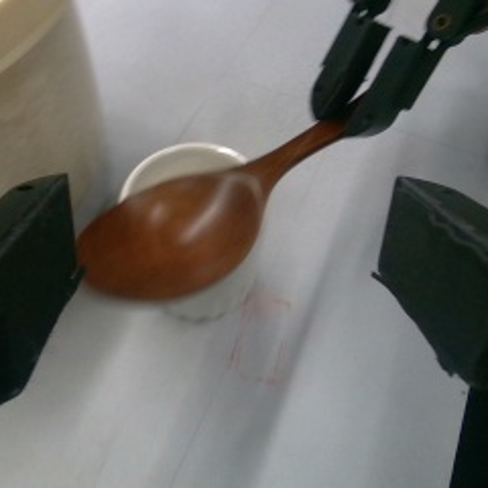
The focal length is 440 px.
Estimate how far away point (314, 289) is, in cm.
23.8
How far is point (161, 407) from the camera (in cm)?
21.2
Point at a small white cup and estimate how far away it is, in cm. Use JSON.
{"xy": [192, 157], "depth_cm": 20.3}
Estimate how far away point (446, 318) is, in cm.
8.5
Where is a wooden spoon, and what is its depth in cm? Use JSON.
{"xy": [171, 238], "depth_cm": 14.4}
